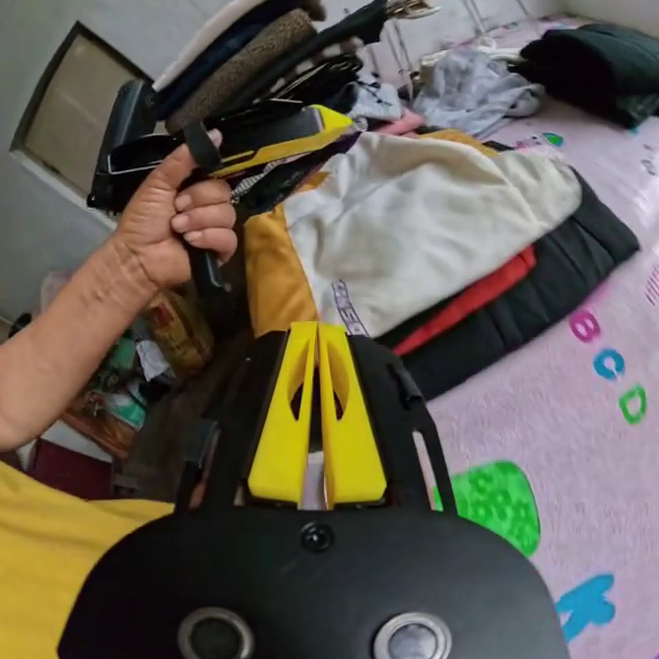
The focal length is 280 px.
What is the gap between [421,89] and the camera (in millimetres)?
561

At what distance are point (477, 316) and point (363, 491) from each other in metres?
0.270

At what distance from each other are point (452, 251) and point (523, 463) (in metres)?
0.218

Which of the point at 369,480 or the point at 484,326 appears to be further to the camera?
the point at 484,326

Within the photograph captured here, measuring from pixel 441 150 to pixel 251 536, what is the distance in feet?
1.195

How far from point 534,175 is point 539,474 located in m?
0.305

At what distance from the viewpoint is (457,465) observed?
0.250 m

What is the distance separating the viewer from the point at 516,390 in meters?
0.261

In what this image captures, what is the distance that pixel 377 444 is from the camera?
0.072 m

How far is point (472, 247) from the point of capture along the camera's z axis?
0.234 metres

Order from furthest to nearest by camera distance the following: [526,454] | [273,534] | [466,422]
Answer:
1. [466,422]
2. [526,454]
3. [273,534]

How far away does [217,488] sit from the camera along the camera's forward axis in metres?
0.057

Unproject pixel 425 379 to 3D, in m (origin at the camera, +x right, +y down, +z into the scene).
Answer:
(0.104, 0.054, 0.290)

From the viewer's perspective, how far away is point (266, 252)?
300 millimetres

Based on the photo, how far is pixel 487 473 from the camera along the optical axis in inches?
9.15

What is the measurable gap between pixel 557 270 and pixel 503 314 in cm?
8.9

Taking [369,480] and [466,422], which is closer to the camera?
[369,480]

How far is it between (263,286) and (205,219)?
117 millimetres

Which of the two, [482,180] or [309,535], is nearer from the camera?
[309,535]

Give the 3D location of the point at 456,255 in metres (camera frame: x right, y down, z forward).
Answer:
(0.118, -0.067, 0.238)

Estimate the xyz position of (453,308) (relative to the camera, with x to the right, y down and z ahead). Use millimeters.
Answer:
(127, -21, 269)

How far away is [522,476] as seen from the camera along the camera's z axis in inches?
8.32

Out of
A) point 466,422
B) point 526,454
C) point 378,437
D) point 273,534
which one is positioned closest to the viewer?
point 273,534
